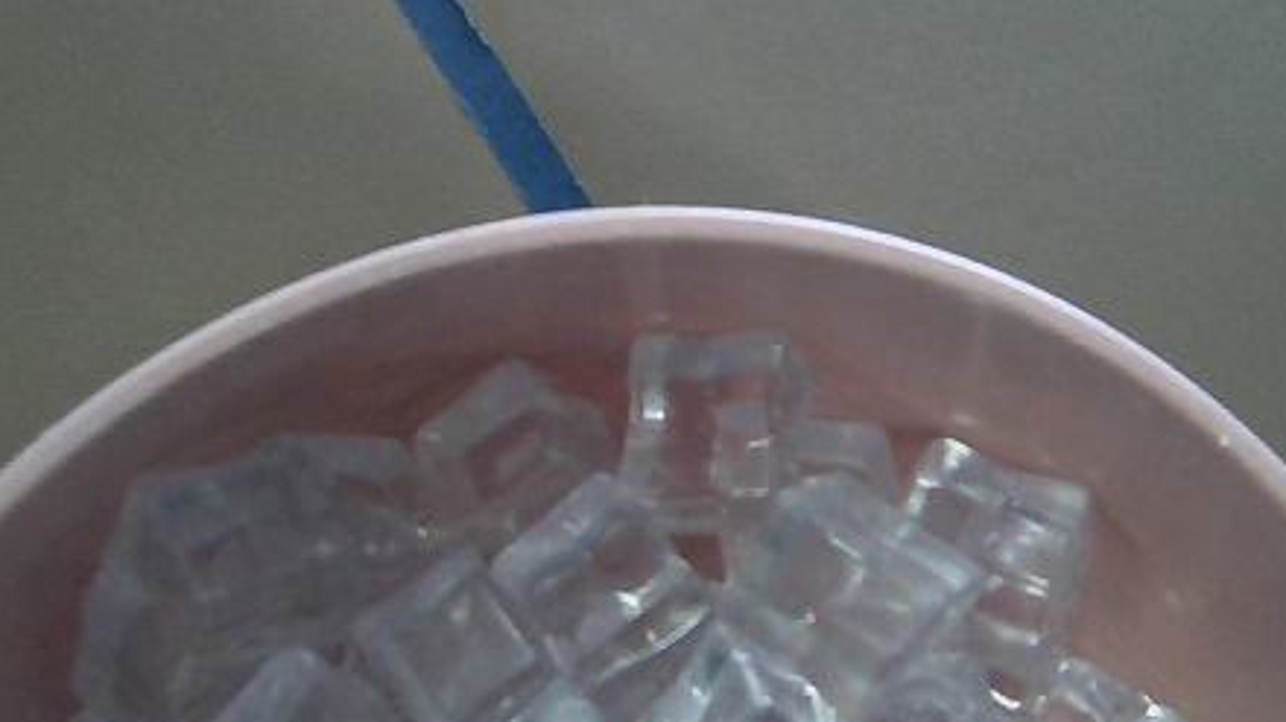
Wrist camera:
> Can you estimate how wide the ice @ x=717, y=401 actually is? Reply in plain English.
Around 2.2 centimetres across.
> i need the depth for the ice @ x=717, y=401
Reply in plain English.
Roughly 18.7 centimetres from the viewpoint.
